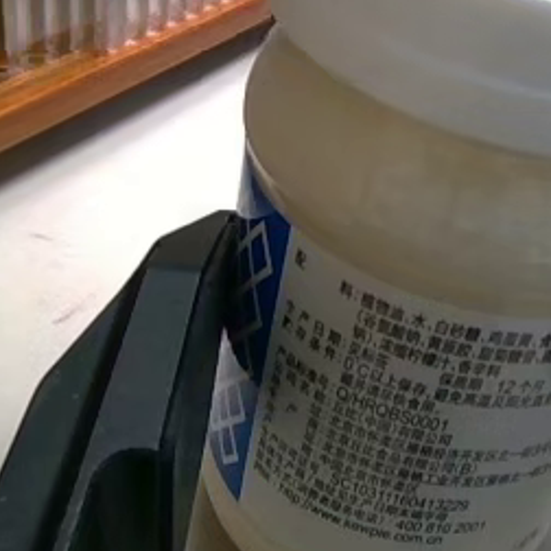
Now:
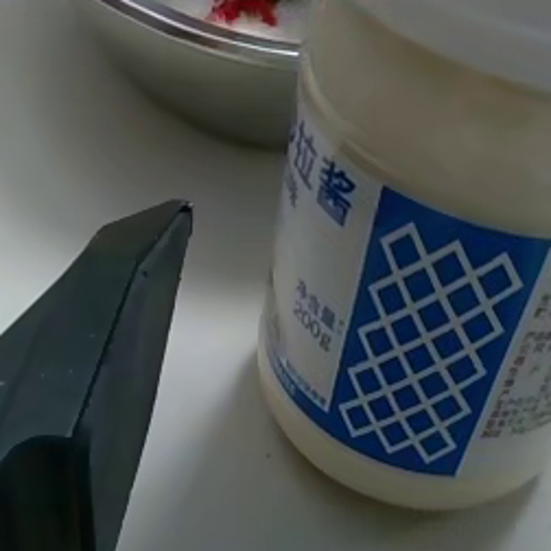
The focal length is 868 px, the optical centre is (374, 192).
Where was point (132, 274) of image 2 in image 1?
on the gripper
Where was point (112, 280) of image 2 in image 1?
on the gripper
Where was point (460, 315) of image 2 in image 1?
out of view
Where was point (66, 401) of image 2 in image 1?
on the gripper
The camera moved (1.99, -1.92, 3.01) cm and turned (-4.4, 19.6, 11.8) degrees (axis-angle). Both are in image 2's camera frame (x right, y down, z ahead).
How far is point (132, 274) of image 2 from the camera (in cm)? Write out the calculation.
In image 1: it moves with the camera, so can't triangulate
Depth ~ 8.6 cm
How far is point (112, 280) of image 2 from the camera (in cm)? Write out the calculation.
In image 1: it moves with the camera, so can't triangulate
Depth ~ 8.4 cm
